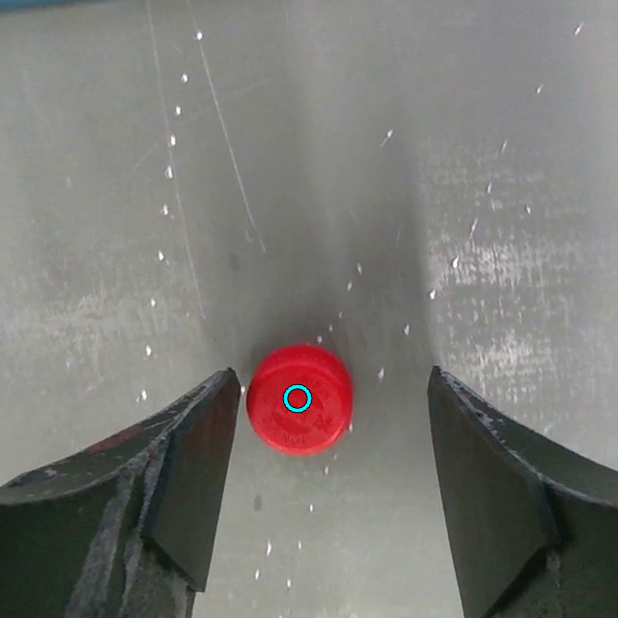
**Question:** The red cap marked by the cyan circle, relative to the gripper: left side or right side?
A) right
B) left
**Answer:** B)

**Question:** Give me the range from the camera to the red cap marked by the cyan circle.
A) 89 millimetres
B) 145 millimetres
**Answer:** B)

